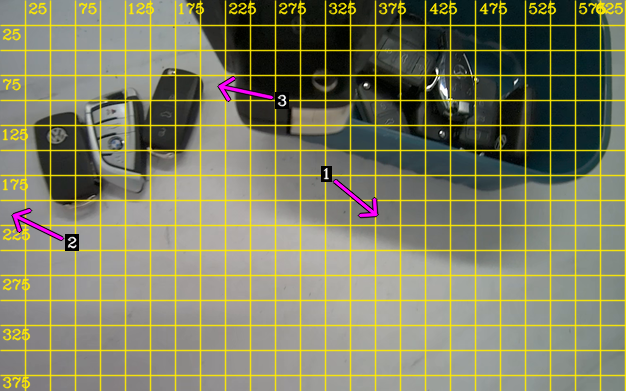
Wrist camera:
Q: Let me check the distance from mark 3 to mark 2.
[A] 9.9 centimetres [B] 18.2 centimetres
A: [B]
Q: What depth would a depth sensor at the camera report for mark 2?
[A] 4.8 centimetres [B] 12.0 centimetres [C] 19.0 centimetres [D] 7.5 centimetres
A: [C]
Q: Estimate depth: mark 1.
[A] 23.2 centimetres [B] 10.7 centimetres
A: [A]
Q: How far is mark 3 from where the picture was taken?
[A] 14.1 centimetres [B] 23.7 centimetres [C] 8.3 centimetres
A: [B]
